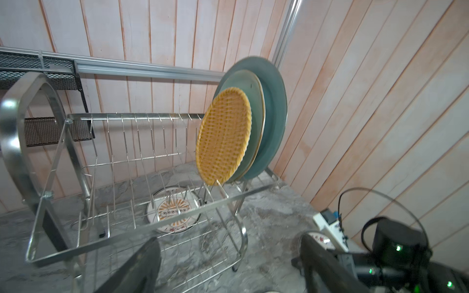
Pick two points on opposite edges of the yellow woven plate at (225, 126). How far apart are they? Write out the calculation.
Actual size ≈ 17.2 cm
Opposite edges: (209, 184), (238, 88)
Apparent size = √((238 − 209)² + (184 − 88)²) = 100 px
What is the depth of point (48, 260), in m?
0.14
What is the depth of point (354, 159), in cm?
65.6
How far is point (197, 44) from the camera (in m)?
0.56
